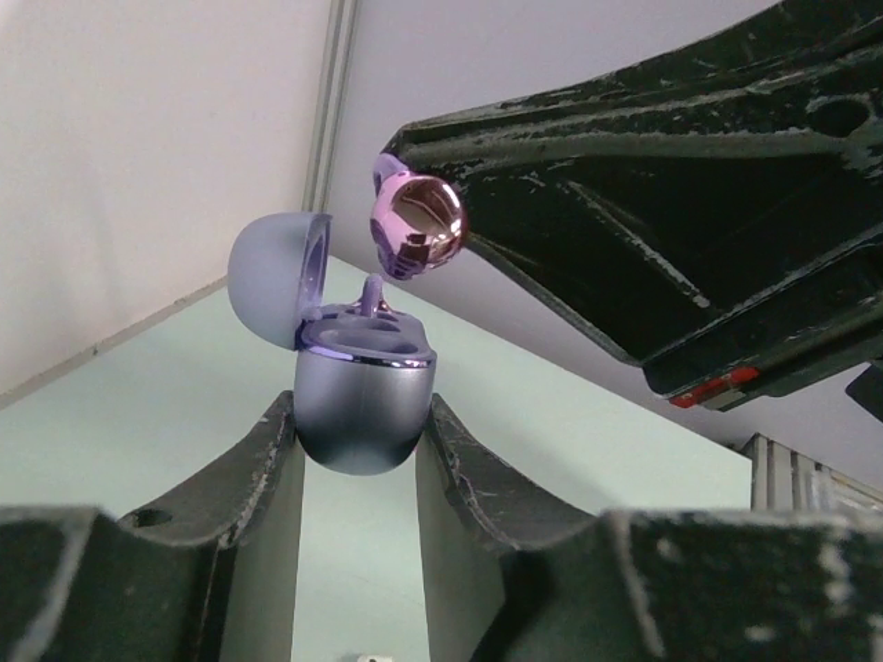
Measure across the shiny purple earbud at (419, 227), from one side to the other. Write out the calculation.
Actual size ~ 1.8 cm
Opposite edges: (419, 174), (419, 273)
Size in the image = 273 - 174 = 99 px
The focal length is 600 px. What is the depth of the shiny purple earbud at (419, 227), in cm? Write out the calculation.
Depth = focal length * actual size / size in the image = 600 * 1.8 / 99 = 10.9 cm
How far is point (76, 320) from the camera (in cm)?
65.3
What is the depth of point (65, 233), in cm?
59.2
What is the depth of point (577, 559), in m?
0.03
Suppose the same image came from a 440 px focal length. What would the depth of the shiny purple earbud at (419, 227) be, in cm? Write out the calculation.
Depth = focal length * actual size / size in the image = 440 * 1.8 / 99 = 8.0 cm
